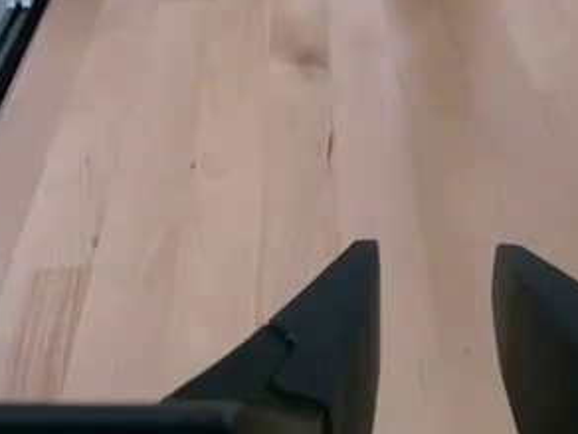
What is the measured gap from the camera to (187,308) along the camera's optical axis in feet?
1.163

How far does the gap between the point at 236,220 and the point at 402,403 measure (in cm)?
14.6

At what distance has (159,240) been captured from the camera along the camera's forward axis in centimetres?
38.6

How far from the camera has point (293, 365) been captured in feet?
0.219

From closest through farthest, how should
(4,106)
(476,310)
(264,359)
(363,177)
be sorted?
(264,359), (476,310), (363,177), (4,106)

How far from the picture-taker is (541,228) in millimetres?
355

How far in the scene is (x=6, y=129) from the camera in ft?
1.517

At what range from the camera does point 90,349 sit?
1.138 feet

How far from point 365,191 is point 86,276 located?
0.166m

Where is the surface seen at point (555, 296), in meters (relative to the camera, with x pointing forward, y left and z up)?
(0.079, -0.035, -0.010)

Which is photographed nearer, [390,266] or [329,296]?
[329,296]

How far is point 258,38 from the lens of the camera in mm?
496

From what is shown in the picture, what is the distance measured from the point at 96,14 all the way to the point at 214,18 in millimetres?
100

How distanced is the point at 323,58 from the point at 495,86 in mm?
129

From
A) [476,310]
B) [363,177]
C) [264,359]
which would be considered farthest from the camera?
[363,177]

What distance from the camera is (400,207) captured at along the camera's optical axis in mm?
379

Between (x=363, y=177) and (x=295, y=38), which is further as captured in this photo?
(x=295, y=38)

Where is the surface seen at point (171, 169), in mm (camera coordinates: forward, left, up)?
(420, 73, 31)

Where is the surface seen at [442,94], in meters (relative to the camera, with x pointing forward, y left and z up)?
(0.434, -0.108, 0.086)

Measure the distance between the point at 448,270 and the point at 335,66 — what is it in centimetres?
19.2

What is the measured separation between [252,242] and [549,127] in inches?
8.22

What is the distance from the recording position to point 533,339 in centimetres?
8.6

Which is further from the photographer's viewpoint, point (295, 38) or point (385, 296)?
point (295, 38)
